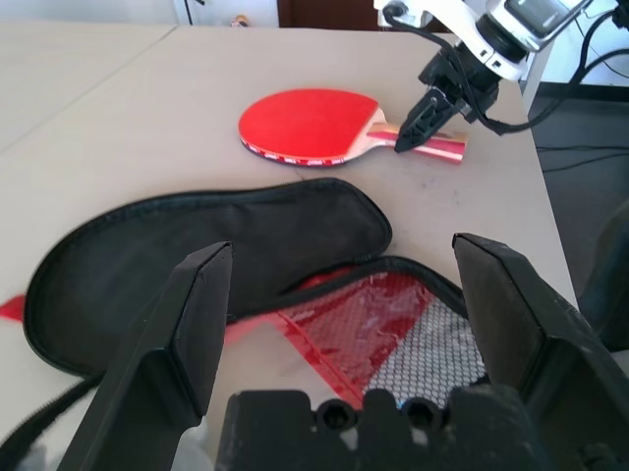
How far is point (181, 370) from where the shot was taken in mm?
81

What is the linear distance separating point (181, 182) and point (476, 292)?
1.120ft

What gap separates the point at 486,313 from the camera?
3.94 inches

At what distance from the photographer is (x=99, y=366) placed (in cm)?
24.4

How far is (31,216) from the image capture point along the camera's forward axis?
0.347m

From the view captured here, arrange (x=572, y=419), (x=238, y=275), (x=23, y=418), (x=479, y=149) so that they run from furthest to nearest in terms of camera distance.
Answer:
(x=479, y=149)
(x=238, y=275)
(x=23, y=418)
(x=572, y=419)

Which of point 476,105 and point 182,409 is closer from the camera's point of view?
point 182,409

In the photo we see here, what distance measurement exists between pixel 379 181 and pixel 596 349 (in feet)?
1.081

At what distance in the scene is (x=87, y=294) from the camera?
0.938 ft

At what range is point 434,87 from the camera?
0.384 m

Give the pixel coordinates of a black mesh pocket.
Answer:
(393, 329)

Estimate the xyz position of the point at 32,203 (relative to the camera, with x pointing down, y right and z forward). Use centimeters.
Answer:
(-3.3, -26.6, 36.1)

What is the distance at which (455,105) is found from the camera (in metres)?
0.383

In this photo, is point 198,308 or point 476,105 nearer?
point 198,308

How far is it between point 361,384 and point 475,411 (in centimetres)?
17.6

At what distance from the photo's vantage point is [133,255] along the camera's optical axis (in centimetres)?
31.6

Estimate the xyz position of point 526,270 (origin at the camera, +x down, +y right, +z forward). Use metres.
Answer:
(0.008, 0.051, 0.094)

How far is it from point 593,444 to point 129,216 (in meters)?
0.356
